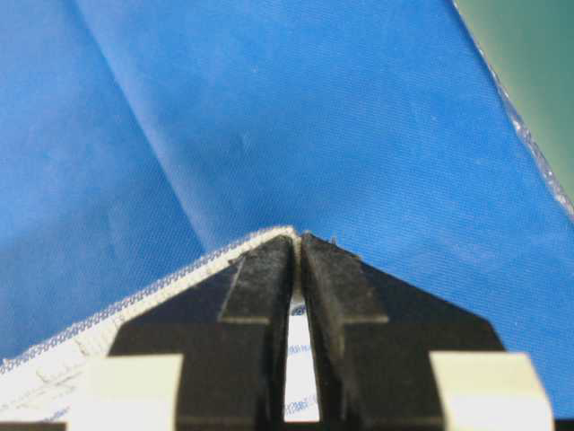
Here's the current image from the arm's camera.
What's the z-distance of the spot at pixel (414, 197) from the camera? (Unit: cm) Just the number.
27.9
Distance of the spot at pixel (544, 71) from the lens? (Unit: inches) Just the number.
11.9
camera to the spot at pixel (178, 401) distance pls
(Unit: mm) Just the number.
68
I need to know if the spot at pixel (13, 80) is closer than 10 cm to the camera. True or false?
False
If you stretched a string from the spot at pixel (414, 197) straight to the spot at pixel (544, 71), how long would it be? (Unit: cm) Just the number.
10.2
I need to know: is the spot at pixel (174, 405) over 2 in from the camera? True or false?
True
